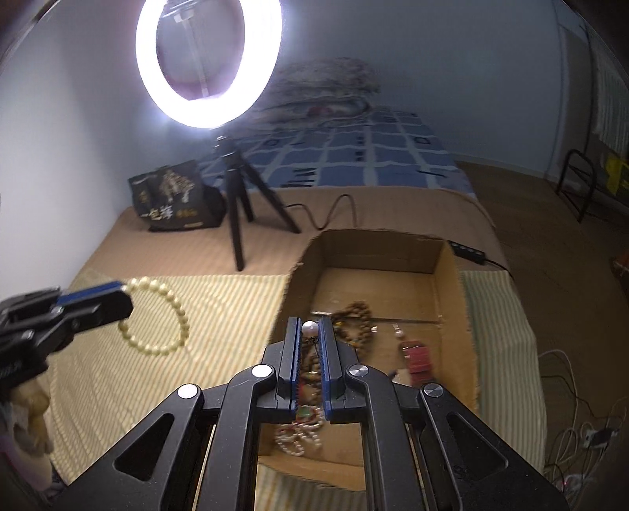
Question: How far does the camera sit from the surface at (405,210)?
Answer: Roughly 408 mm.

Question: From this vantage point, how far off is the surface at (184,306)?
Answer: 320 mm.

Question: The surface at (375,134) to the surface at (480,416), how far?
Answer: Roughly 906 mm in a straight line.

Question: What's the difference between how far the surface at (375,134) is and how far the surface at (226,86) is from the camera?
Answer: It's 593 mm farther away.

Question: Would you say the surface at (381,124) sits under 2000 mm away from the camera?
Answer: Yes.

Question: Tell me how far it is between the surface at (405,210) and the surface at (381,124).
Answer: Around 718 mm, point to point.

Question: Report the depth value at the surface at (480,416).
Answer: It's about 157 mm away.

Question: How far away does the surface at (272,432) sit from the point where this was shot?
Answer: 174 mm or so.

